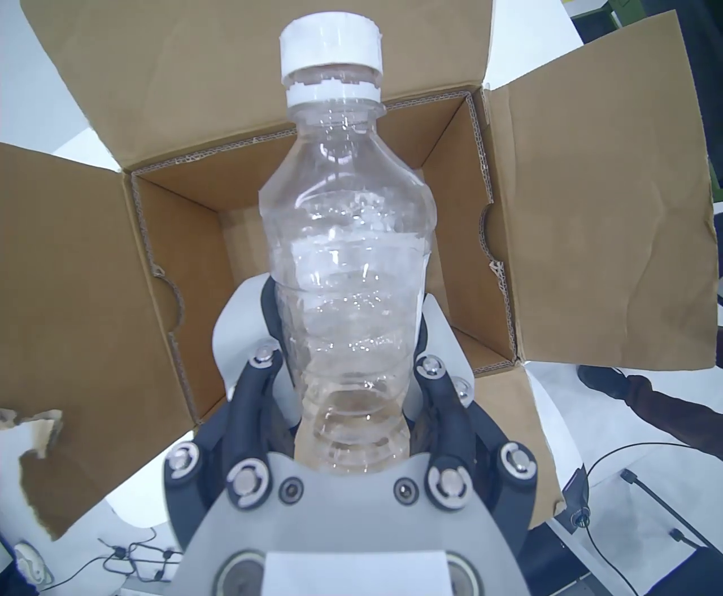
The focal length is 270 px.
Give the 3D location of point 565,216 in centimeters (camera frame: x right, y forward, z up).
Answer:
(16.5, 20.1, 6.6)

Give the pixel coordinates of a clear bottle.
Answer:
(343, 224)

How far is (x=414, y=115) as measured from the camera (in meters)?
0.232

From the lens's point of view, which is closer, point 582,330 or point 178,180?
point 582,330

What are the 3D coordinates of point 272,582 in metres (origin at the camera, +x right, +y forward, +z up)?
(-0.015, 0.046, -0.052)

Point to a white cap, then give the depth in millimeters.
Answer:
(331, 48), 75 millimeters

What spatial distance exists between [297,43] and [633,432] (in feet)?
5.722

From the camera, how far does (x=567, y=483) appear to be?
0.713m

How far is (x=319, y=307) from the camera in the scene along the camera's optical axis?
9.0 cm

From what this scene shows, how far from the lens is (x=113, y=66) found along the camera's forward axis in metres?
0.154

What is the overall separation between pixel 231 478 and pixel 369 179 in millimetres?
88

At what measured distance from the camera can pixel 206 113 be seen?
0.188 meters

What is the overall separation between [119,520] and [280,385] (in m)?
1.681

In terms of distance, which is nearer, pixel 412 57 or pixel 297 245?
pixel 297 245

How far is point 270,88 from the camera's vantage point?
7.32 inches

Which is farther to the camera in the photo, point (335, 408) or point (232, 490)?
point (335, 408)

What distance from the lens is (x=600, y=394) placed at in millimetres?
1113

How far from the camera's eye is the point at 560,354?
23.4 cm

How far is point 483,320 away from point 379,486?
28.3cm
